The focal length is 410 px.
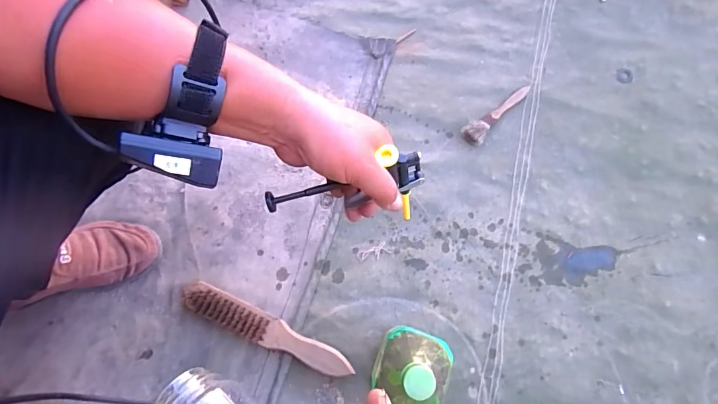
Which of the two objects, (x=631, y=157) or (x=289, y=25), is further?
(x=289, y=25)

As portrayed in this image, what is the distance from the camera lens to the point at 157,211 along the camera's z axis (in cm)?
65.0

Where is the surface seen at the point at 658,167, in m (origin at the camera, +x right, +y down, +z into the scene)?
(0.483, -0.056, 0.657)

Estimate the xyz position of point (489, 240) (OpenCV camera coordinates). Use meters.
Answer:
(0.202, 0.060, 0.630)

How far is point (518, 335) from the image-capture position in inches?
22.97

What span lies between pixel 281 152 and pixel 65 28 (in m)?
0.164

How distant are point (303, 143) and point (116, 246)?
16.73 inches

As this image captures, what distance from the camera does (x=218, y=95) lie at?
11.65 inches

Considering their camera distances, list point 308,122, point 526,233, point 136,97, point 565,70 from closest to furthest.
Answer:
point 136,97, point 308,122, point 526,233, point 565,70

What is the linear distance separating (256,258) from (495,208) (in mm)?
380

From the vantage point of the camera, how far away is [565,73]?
2.358 ft

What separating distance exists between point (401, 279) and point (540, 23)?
20.99 inches

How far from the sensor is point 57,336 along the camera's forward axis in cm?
58.3

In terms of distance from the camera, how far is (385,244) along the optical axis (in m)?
0.632

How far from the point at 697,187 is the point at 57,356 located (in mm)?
993

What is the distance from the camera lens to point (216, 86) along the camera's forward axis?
0.293m

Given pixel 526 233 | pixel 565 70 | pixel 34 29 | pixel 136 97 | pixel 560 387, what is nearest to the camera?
pixel 34 29

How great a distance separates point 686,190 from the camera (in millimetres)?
646

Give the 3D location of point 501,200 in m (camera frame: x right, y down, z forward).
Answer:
(0.227, -0.003, 0.649)

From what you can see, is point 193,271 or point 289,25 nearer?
point 193,271

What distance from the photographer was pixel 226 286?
0.601 m

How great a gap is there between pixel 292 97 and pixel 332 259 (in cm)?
35.1

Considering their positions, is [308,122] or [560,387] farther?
[560,387]
